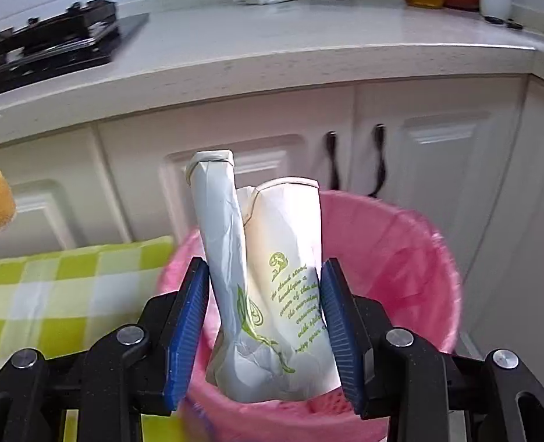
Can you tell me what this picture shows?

A black two-fingered gripper holds a crumpled white wrapper or cup with green printing over a round pink container, with pale cabinets and a countertop behind.

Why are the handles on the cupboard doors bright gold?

They aren't; they're black.

Depth estimate for the crumpled white paper bag at pixel (278, 298), please. [mm] No need to be exact. Don't use digits.

one hundred thirteen millimetres

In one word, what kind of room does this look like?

Kitchen

